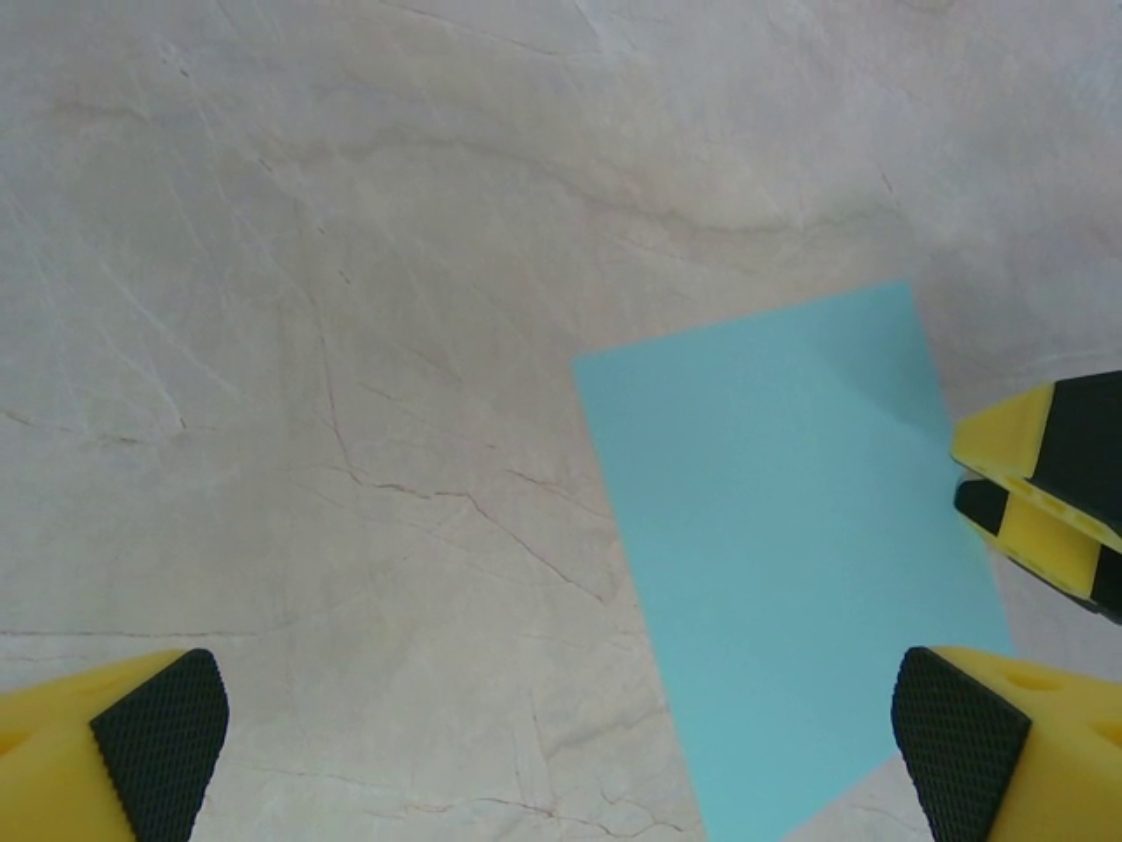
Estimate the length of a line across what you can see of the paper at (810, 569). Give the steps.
Real span: about 18.8 cm
Endpoints: (740, 321), (868, 771)
Span in the image = sqrt((868 - 740)^2 + (771 - 321)^2) = 468 px
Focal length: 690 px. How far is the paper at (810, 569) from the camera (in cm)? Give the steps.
Distance = focal length * real span / span in the image = 690 * 18.8 / 468 = 27.7 cm
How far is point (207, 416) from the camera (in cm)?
18.7
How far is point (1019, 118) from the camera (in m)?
0.39
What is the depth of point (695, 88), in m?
0.28
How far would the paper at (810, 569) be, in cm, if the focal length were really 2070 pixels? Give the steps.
Distance = focal length * real span / span in the image = 2070 * 18.8 / 468 = 83.2 cm
